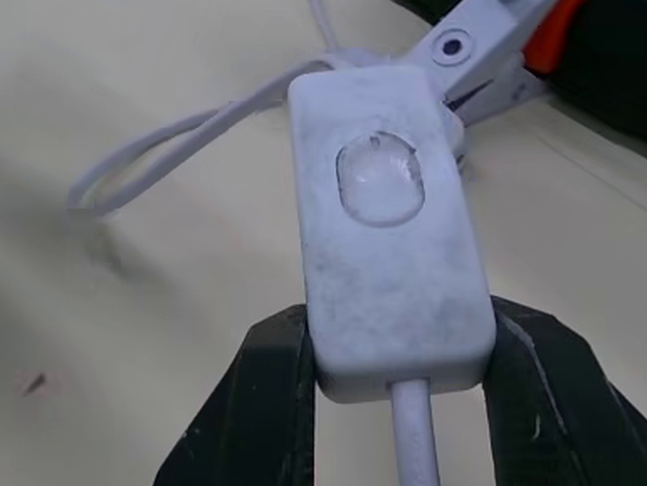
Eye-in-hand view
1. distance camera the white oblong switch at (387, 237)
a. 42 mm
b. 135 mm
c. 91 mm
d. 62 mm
c
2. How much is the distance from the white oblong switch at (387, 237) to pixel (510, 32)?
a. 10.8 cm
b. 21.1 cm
b
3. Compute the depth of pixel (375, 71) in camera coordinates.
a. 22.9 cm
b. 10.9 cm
b
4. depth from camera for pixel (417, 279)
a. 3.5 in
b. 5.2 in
a
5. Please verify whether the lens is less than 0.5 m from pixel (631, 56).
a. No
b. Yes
b
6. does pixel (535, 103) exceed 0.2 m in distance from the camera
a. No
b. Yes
b
